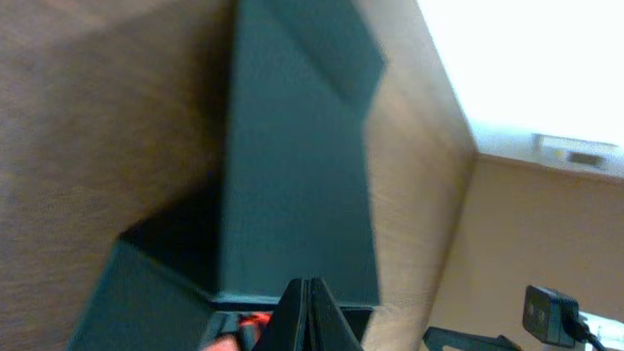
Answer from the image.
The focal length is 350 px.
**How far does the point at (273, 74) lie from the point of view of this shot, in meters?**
0.22 meters

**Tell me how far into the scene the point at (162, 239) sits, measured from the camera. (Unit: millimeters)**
205 millimeters

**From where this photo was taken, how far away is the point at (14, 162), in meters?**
0.14 meters

